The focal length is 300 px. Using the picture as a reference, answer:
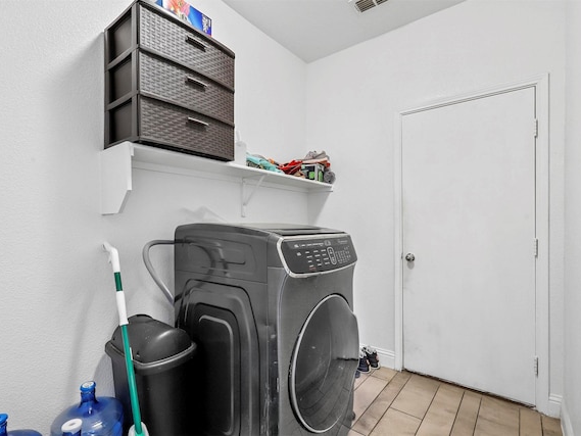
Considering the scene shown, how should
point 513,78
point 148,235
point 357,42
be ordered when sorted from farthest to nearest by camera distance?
point 357,42, point 513,78, point 148,235

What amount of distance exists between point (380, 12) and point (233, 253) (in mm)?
2184

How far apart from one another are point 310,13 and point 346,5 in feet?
0.88

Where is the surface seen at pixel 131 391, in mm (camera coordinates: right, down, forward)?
(-568, 618, 1062)

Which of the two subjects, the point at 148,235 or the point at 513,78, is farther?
the point at 513,78

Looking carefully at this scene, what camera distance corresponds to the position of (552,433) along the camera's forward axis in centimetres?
173

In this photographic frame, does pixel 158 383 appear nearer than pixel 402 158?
Yes

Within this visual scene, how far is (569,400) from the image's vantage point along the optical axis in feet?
5.43

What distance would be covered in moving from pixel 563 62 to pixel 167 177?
2479 millimetres

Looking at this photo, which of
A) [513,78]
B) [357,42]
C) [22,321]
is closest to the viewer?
[22,321]

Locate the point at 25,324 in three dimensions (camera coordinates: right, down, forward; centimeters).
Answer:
(-104, 41, 116)

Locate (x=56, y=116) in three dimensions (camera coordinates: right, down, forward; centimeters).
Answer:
(-100, -43, 127)

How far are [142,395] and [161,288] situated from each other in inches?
20.0

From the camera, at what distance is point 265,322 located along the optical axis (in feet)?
3.78

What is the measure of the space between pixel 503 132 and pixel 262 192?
1.72 meters

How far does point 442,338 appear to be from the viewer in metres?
2.27

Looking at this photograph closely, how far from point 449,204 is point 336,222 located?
93 centimetres

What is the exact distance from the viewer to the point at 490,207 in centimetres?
209

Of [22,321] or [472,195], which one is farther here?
[472,195]

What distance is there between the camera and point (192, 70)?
138 cm

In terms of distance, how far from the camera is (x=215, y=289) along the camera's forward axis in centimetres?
133

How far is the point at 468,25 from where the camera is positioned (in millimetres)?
2186

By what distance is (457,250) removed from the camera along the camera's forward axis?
2218 mm
